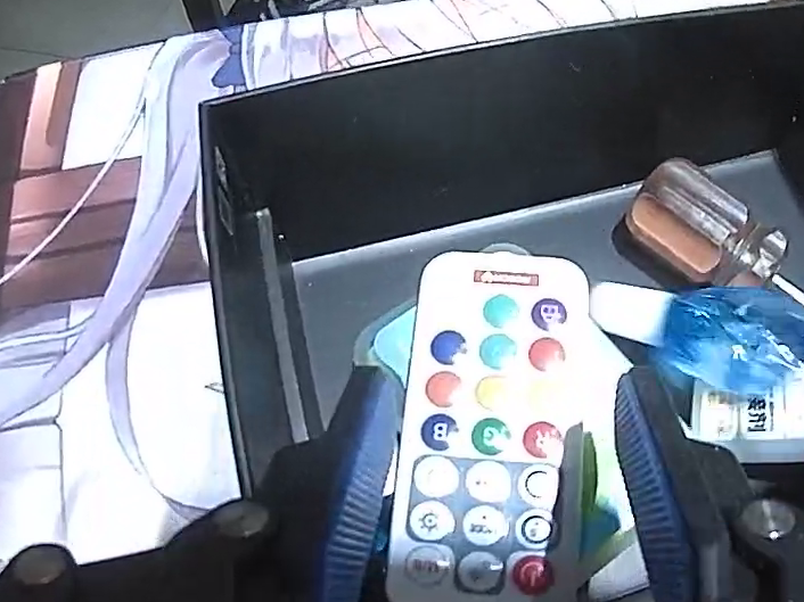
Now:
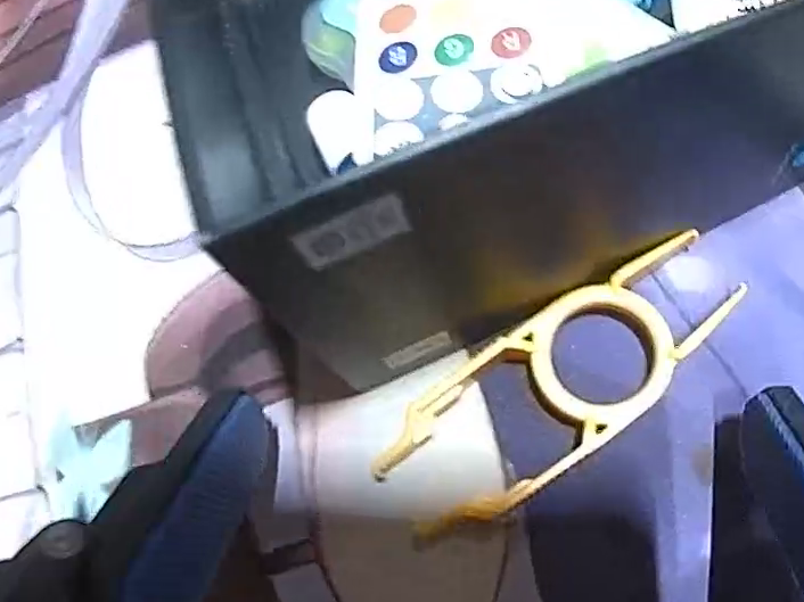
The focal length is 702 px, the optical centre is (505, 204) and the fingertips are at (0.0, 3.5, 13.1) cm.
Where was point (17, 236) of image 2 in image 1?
[60, 453]
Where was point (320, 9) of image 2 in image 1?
[372, 339]
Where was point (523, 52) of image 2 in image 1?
[550, 453]
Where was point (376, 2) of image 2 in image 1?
[425, 361]
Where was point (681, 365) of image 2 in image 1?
out of view
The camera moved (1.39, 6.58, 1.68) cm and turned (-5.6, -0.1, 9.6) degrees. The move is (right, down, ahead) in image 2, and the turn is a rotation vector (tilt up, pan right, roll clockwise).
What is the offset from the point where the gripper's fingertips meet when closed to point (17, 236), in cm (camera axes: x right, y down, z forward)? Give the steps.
Same point in image 1: (60, 453)
Lens distortion: too large to triangulate
Depth by eye ≈ 14.9 cm
Right of the camera ≈ -12.6 cm
Down from the camera ≈ 0.8 cm
Offset = (right, down, depth) - fingertips = (-12.6, 0.8, 14.9) - (0.0, 3.5, 13.1) = (-12.6, -2.7, 1.8) cm
If I closed now, would that point be between the fingertips? no
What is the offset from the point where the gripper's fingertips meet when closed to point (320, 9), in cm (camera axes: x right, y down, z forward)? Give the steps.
Same point in image 1: (372, 339)
Lens distortion: small
Without the rotation = (372, 339) rotated by (5.6, 0.1, -9.6) degrees = (394, 289)
Shift in y = 289 - 9 = 280 px
Pixels from centre = 289 - 204 = 85 px
Depth = (focal length * move down - pixels from centre * move ahead) / shift = (702 * 6.58 - 85 * 1.68) / 280 = (4619.16 - 142.8) / 280 = 4476.36 / 280 = 16.0 cm
Right of the camera ≈ -4.5 cm
Down from the camera ≈ -4.7 cm
Offset = (right, down, depth) - fingertips = (-4.5, -4.7, 16.0) - (0.0, 3.5, 13.1) = (-4.5, -8.2, 2.9) cm
If I closed now, would that point be between the fingertips? no
